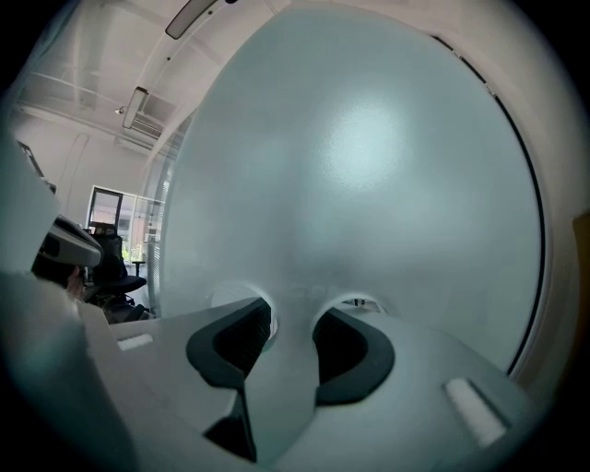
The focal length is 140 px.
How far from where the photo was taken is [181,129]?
3.448 feet

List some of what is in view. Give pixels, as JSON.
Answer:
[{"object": "door", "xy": [369, 166]}]
